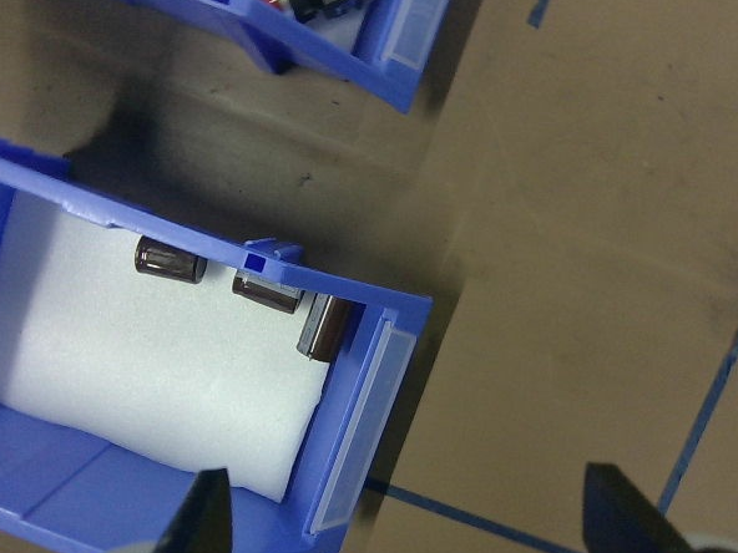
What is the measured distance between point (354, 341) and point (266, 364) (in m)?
0.072

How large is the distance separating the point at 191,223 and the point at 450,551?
33.3cm

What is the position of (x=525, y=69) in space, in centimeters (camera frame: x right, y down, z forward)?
(11.7, -15.5, 43.0)

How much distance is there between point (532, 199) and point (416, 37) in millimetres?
151

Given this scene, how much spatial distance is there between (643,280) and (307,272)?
0.903ft

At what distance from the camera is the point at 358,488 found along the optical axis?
40.3 cm

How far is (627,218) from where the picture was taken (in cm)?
43.9

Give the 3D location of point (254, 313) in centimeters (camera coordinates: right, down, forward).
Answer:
(-8.3, 2.7, 42.0)

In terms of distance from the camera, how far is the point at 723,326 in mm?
446

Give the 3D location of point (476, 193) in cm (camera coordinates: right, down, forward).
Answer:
(8.2, -6.3, 43.9)

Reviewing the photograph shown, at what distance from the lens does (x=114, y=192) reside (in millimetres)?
444

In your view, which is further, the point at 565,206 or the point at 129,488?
the point at 565,206

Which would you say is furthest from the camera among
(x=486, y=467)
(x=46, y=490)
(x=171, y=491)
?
(x=486, y=467)

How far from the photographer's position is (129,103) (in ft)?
1.434

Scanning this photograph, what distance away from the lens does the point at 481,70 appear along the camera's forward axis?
1.413 ft

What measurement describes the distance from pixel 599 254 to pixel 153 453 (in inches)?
14.49

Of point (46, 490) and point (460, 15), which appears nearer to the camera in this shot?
point (46, 490)

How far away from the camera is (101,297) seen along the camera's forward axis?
421mm

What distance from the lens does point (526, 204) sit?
17.31 inches

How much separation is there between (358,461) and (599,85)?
12.81 inches

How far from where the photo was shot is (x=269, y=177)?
44.1 cm

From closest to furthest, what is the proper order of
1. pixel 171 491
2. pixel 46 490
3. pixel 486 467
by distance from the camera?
pixel 46 490 < pixel 171 491 < pixel 486 467
